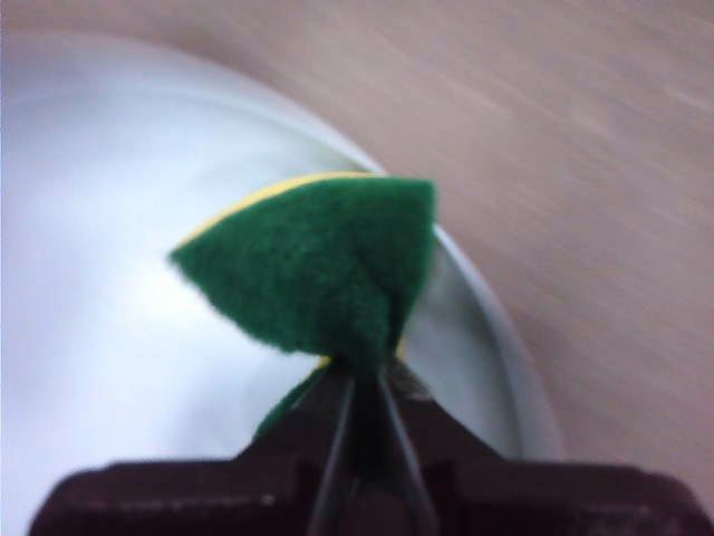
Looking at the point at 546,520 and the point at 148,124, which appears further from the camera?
the point at 148,124

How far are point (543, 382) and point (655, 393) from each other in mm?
69

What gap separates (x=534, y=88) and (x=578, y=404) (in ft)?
0.715

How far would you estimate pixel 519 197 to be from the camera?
1.083 ft

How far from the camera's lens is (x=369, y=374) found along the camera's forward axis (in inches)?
4.55

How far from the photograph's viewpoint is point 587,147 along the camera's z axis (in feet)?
1.148

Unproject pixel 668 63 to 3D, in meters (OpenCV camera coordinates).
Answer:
(0.232, -0.156, 0.387)

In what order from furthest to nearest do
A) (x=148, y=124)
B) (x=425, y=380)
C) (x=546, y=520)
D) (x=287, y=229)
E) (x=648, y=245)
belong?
1. (x=648, y=245)
2. (x=148, y=124)
3. (x=425, y=380)
4. (x=287, y=229)
5. (x=546, y=520)

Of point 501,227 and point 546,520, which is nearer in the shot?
point 546,520

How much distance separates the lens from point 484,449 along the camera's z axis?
0.084m

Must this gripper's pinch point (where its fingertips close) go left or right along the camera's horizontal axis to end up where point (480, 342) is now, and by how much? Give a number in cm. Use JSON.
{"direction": "right", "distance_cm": 6.7}

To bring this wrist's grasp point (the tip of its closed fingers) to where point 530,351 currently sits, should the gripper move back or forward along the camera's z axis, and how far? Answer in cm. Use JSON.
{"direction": "forward", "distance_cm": 16.3}

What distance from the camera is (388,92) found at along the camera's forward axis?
342 millimetres

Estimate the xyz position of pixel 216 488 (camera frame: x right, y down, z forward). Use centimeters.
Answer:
(-1.6, 2.4, 5.4)

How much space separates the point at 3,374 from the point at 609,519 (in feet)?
0.932

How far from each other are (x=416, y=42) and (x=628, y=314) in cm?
23.2

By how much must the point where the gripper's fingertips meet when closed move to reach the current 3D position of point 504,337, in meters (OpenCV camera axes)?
(0.082, 0.016, 0.163)

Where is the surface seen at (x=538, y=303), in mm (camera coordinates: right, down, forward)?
(105, 22, 307)

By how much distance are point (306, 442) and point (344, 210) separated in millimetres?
70

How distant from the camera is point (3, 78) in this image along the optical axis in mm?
302

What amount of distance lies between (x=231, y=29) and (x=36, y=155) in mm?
146

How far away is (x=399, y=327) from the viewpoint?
0.439ft

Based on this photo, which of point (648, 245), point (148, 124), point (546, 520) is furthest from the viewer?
point (648, 245)

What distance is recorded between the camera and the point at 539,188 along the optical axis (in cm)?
33.4

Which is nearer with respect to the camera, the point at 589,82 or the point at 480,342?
the point at 480,342

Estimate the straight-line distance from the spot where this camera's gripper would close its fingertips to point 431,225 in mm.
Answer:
44

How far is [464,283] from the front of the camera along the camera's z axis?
305mm
